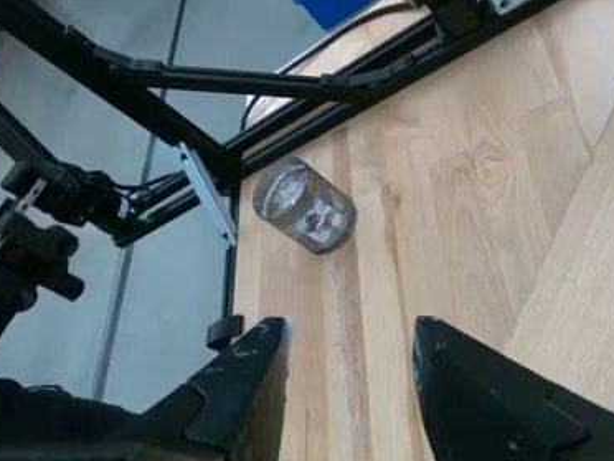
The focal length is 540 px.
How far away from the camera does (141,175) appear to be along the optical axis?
3.064 meters

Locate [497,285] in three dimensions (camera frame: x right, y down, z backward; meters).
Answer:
(0.160, 0.046, -0.452)

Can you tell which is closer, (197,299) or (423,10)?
(423,10)

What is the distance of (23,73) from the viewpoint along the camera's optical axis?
5.262 metres

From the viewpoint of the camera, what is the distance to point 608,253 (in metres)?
0.265

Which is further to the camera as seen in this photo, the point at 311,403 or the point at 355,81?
the point at 355,81

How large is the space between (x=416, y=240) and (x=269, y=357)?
45.9 centimetres

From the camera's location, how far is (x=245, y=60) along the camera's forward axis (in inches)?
110.44

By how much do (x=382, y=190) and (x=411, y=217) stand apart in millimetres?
57

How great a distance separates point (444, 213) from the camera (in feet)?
1.709

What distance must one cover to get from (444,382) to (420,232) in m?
0.454

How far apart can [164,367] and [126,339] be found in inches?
14.80

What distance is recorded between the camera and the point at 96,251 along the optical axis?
2993 millimetres

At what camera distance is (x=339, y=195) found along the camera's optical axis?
57.9 cm

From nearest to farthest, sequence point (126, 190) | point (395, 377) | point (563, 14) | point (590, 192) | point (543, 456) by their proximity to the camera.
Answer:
point (543, 456), point (590, 192), point (395, 377), point (563, 14), point (126, 190)

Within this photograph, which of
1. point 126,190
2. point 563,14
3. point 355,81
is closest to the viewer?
point 563,14

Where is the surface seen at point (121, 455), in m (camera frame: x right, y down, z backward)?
(-0.012, 0.015, -0.035)

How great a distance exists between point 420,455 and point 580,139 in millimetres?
298

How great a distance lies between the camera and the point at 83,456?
34 millimetres

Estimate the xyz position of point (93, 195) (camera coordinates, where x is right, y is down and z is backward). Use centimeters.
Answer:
(-34.5, -5.5, -85.4)

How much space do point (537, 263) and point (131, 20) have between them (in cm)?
443.3

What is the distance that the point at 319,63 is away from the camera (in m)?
0.780

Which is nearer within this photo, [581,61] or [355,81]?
[581,61]
